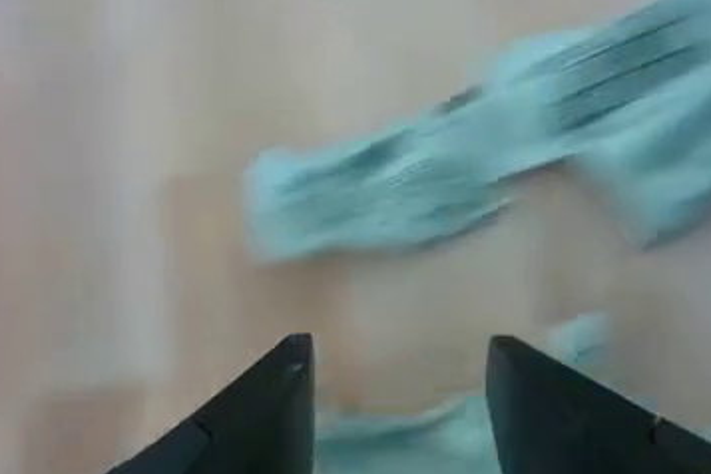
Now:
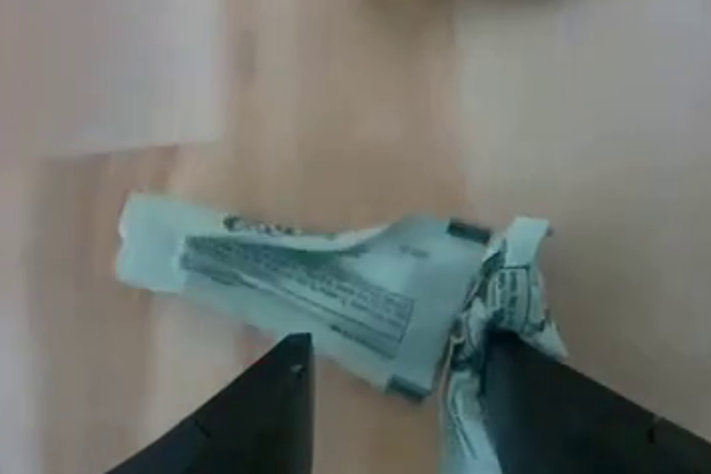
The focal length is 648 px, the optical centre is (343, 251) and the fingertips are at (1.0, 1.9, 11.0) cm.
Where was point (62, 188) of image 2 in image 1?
[48, 425]
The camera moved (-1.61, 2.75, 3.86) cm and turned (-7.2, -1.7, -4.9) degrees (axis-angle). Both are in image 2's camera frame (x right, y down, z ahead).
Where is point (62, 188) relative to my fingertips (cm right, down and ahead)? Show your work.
In image 1: (48, 425)
Lens distortion: small
Without the rotation = (48, 425) rotated by (7.2, 1.7, 4.9) degrees = (67, 315)
Shift in y = 315 - 188 = 127 px
Pixels from centre = 315 - 251 = 64 px
Depth = (focal length · move down - pixels from centre · move ahead) / shift = (648 · 2.75 - 64 · 3.86) / 127 = (1782 - 247.04) / 127 = 1534.96 / 127 = 12.1 cm
Right of the camera = (x - centre x) · depth / focal length = (62 - 343) · 12.1 / 648 = -5.2 cm
Down from the camera = (y - centre y) · depth / focal length = (188 - 251) · 12.1 / 648 = -1.2 cm
From the fingertips = (right, down, depth) - fingertips = (-5.2, -1.2, 12.1) - (1.0, 1.9, 11.0) = (-6.2, -3.1, 1.1) cm
If I closed now, would that point be between the fingertips? no
